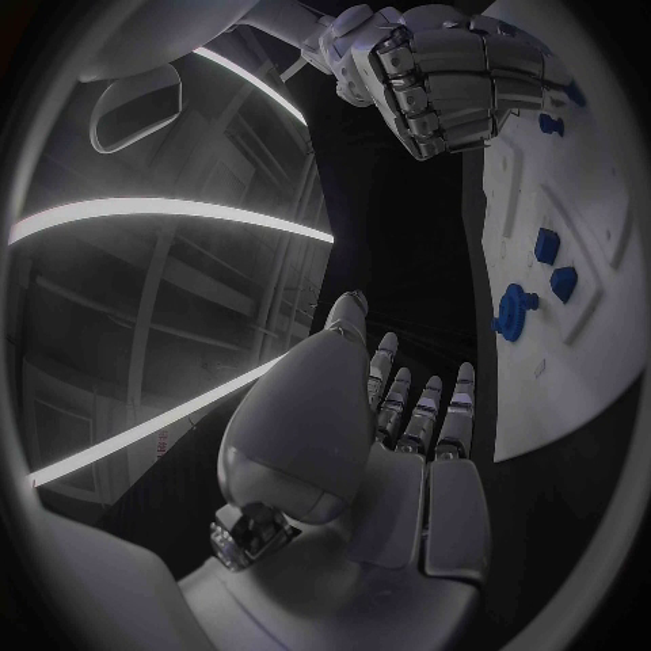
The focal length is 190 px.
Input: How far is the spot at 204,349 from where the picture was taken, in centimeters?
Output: 205.0 centimeters
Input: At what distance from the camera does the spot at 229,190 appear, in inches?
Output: 78.1 inches
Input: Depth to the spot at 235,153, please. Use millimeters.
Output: 1897 millimeters
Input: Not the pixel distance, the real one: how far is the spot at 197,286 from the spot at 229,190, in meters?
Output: 1.117 meters
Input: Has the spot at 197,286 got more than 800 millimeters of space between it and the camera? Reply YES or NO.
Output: YES
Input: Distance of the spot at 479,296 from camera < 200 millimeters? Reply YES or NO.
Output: NO
